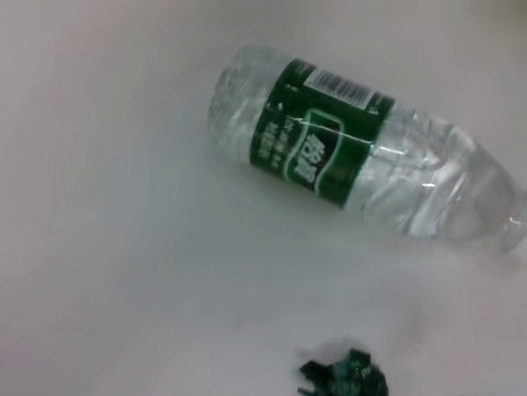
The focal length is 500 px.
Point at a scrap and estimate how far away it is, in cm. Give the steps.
Position in the image: (346, 379)
Endpoints: (300, 372), (381, 372)
Size in the image = 381 - 300 = 81 px
True size ≈ 4.0 cm
Depth = focal length · true size / size in the image = 500 · 4.0 / 81 = 24.7 cm
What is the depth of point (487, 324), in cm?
25.3
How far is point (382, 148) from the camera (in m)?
0.226
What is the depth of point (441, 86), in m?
0.299
